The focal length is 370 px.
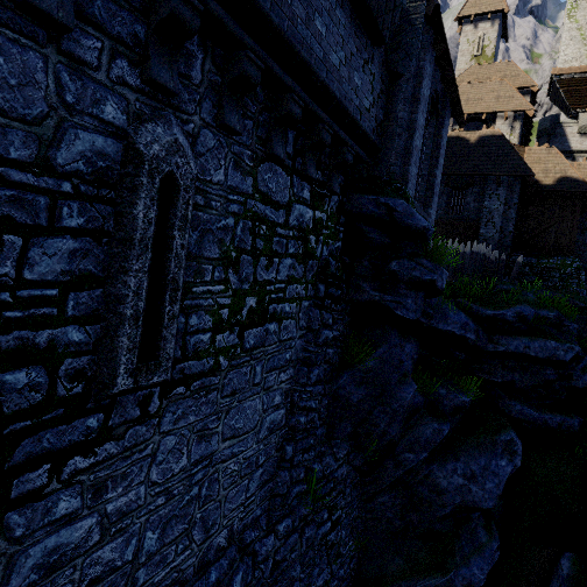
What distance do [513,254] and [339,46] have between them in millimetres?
19628

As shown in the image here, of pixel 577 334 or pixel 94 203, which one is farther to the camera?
pixel 577 334

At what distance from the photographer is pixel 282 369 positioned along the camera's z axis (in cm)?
659

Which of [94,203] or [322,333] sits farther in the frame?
[322,333]

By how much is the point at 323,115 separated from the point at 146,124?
10.2 ft

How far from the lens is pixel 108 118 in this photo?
3299 millimetres

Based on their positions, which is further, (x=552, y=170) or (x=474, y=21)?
(x=474, y=21)

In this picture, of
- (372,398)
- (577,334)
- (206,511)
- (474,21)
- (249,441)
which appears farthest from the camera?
(474,21)

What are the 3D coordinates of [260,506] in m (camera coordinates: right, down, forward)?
(-0.56, 3.71, 6.67)

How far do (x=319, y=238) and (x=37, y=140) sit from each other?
4797 millimetres

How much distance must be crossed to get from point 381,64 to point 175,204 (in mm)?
5828

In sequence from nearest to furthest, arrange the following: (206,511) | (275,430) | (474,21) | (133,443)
(133,443)
(206,511)
(275,430)
(474,21)

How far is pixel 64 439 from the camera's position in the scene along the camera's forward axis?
11.4 ft

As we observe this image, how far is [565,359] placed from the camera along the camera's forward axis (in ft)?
37.6

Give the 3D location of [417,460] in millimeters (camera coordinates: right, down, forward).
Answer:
(3263, 4354, 9681)

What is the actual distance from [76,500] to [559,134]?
45.0m

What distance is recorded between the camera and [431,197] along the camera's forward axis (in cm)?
1375

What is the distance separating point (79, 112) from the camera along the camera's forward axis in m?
3.09

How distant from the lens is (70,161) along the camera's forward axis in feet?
10.2

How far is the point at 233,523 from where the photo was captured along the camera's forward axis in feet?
19.8

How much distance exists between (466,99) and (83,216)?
2984cm

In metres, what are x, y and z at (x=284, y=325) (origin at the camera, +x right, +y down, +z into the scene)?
(-0.13, 0.54, 6.42)

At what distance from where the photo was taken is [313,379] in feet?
23.9
